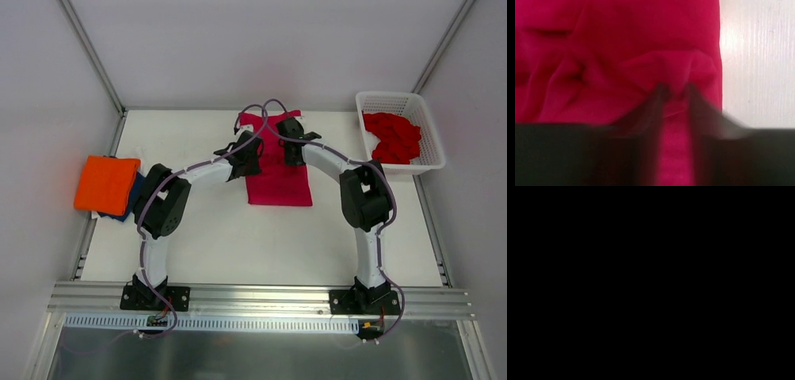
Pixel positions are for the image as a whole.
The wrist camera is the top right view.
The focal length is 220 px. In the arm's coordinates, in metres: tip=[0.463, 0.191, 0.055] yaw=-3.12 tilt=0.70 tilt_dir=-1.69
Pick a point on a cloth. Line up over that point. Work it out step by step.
Cloth: at (636, 11)
Going straight down, the gripper lands at: (671, 86)
Offset right in the image ≈ -0.024 m
Offset up in the image ≈ 0.054 m
Image right, in the arm's axes = (cos(yaw), sin(yaw)) = (cos(-3.12), sin(-3.12)) = (-1.000, -0.022)
Image up, in the arm's axes = (-sin(yaw), cos(yaw)) = (0.022, -1.000)
Move = offset right × image right + offset up × image up = -0.024 × (-1.000, -0.022) + 0.054 × (0.022, -1.000) = (0.025, -0.053) m
New position = tip + move = (0.463, 0.191) + (0.025, -0.053) = (0.488, 0.138) m
Distance to move = √(0.025² + (-0.053)²) = 0.059 m
Lined up already (within 0.02 m)? 0.059 ≥ 0.02, so no
